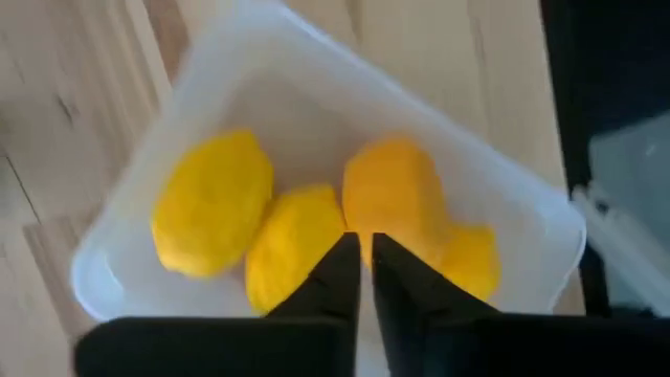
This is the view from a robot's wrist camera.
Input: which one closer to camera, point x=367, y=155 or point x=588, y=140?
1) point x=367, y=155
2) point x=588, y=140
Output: 1) point x=367, y=155
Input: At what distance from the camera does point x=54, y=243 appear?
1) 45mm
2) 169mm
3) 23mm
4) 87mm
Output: 2) 169mm
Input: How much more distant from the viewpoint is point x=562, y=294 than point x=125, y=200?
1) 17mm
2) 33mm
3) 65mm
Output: 3) 65mm
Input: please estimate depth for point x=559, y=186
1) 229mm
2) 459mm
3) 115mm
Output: 1) 229mm
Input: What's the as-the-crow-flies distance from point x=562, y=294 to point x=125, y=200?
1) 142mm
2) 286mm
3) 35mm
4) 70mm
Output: 2) 286mm
